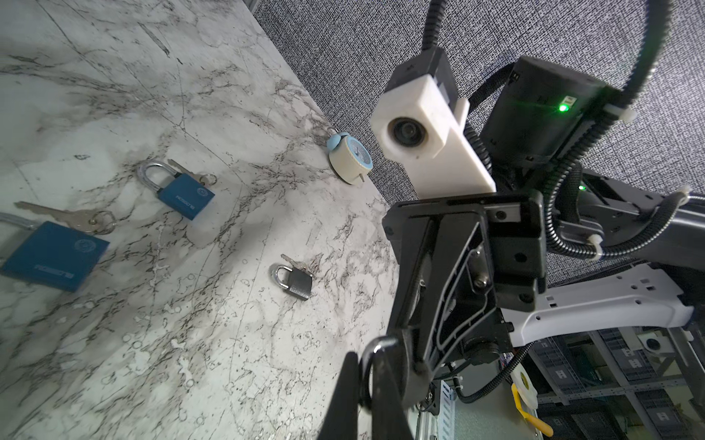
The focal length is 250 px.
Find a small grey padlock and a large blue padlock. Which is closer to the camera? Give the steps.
Small grey padlock: pixel (299, 281), depth ~ 30.0 cm
Large blue padlock: pixel (184, 194), depth ~ 24.2 cm
Compare the depths: 24.2 < 30.0
Answer: large blue padlock
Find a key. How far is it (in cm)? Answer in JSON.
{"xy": [86, 220], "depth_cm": 19.1}
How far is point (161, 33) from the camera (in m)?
0.328
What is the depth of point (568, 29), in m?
0.451
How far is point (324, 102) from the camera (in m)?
0.638
